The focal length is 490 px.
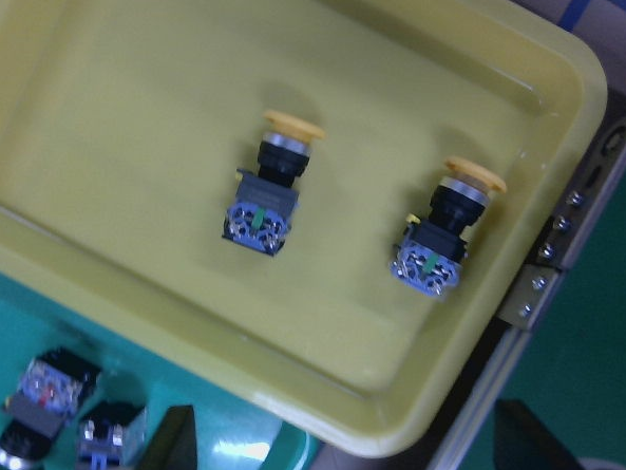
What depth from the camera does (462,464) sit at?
24.0cm

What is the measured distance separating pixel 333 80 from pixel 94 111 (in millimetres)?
146

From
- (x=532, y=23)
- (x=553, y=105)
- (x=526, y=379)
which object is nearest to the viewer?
(x=526, y=379)

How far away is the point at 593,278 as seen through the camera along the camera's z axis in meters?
0.23

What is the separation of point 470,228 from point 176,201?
0.593ft

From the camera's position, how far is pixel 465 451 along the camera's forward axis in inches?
9.45

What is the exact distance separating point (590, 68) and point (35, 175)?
327mm

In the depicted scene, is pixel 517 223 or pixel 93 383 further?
pixel 93 383

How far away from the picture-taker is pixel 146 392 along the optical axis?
308 millimetres

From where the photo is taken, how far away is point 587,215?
23.1 cm

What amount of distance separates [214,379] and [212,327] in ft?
0.11

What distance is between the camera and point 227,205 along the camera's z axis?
0.30 meters

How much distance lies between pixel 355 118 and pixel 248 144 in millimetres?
66

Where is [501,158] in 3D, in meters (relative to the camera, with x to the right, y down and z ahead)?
(0.114, -0.046, 0.296)

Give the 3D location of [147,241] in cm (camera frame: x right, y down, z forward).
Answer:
(-10.2, 0.4, 30.0)

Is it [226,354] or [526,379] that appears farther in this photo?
[226,354]

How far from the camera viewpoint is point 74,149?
0.30 m

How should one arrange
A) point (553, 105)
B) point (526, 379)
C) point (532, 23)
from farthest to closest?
point (553, 105)
point (532, 23)
point (526, 379)

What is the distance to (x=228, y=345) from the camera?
0.953 ft

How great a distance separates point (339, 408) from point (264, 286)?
85 millimetres

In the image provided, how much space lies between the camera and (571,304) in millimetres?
235

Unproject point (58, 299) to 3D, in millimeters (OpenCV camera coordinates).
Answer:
(-144, 37, 276)

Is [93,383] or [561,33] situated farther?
[93,383]
